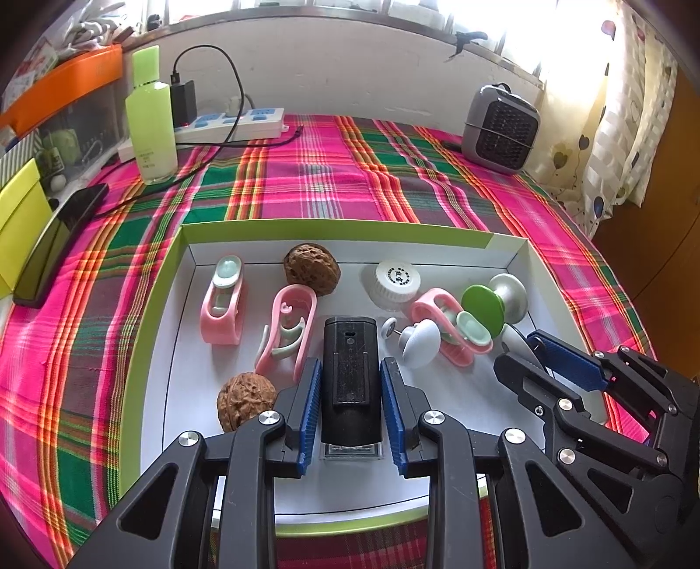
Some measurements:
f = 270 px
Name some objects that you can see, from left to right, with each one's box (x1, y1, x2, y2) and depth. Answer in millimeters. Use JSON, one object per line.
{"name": "white power strip", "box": [118, 108, 288, 162], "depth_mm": 277}
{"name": "shallow white box", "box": [120, 220, 585, 535], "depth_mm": 113}
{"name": "black power adapter", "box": [170, 72, 197, 128], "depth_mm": 242}
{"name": "pink plastic clip", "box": [200, 260, 247, 345], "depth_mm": 116}
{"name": "brown walnut", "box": [217, 372, 277, 432], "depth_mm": 95}
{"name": "pink plastic clip", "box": [255, 284, 317, 383], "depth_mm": 120}
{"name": "brown walnut", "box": [283, 243, 341, 296], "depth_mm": 137}
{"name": "white bottle cap", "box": [372, 260, 420, 303], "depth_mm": 147}
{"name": "white plastic knob", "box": [399, 319, 441, 369], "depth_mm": 122}
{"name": "pink plastic clip", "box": [410, 288, 493, 367], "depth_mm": 138}
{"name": "gray portable heater", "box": [461, 85, 539, 173], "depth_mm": 286}

